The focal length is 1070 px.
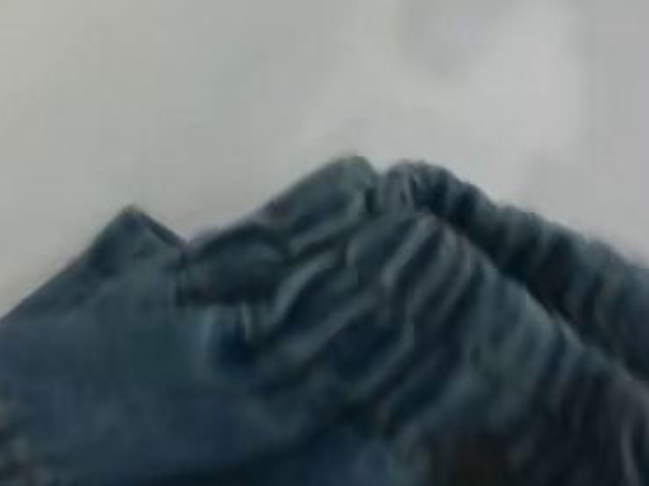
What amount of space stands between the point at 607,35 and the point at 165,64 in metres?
0.179

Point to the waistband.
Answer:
(513,328)

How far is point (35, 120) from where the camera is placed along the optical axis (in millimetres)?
405

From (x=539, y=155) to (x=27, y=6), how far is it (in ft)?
0.683

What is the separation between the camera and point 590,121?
42.3 centimetres

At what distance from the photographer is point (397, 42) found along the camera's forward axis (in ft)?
1.411

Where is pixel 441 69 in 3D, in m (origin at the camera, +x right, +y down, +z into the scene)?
(0.046, -0.069, 0.427)

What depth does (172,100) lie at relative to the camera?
1.352 feet

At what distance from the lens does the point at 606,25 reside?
0.443 m

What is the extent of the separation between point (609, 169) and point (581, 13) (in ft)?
0.236

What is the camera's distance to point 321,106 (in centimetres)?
41.5

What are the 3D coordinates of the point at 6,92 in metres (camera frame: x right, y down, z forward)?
(-0.121, -0.057, 0.409)

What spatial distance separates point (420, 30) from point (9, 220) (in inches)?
6.94

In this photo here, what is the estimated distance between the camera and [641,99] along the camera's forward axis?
0.430 m

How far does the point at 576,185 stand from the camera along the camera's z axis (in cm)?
41.1
